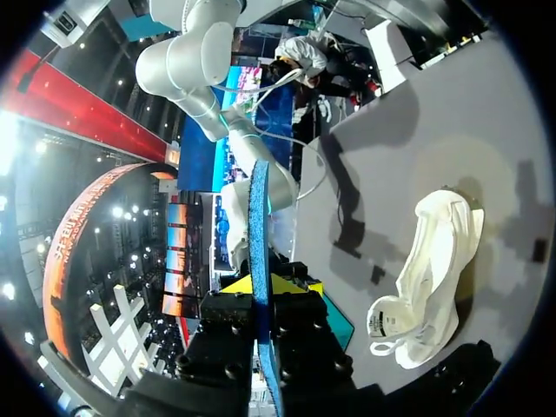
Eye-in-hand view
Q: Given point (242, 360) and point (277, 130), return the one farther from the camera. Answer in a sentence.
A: Point (277, 130) is farther.
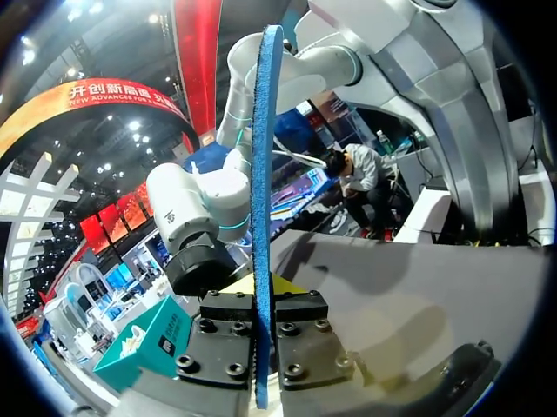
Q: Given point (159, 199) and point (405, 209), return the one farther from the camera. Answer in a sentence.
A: Point (405, 209) is farther.
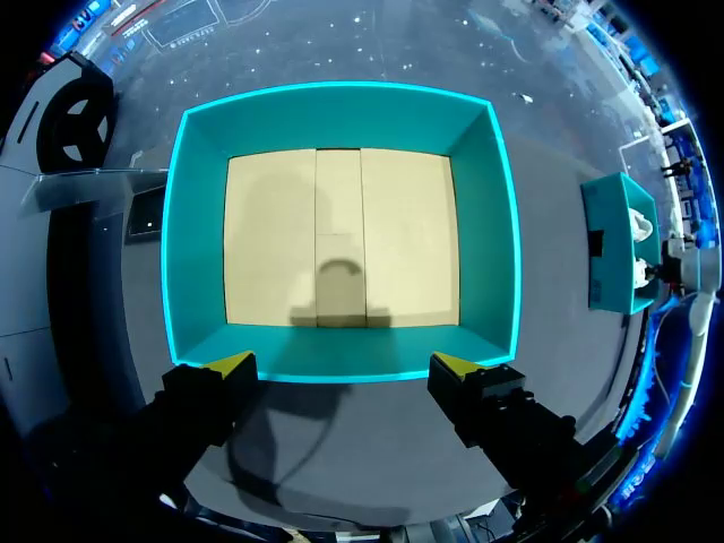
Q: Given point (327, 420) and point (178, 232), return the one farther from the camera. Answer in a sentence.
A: Point (327, 420) is farther.
